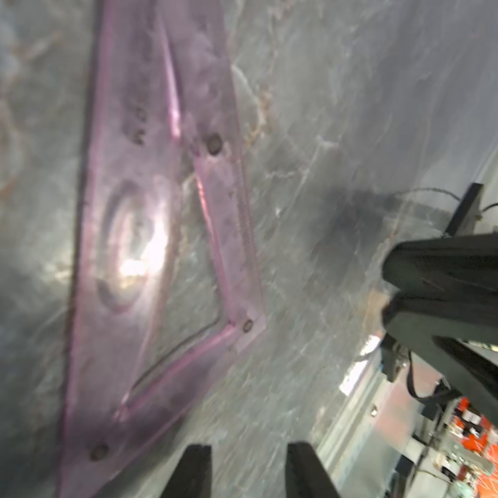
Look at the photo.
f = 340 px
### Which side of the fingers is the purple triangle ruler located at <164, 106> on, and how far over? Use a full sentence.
Relative to the jaws, the side-to-side position of the purple triangle ruler located at <164, 106> is 1.4 centimeters left.

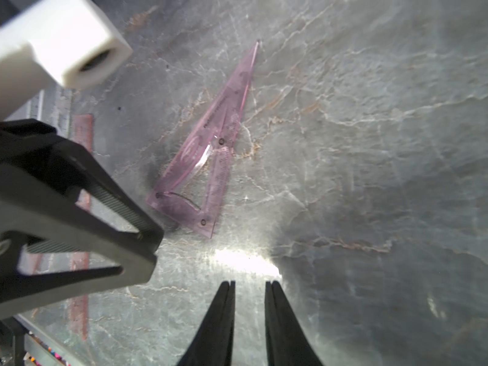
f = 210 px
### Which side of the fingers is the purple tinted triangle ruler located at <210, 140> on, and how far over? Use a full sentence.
Relative to the jaws, the side-to-side position of the purple tinted triangle ruler located at <210, 140> is 2.5 centimeters left.

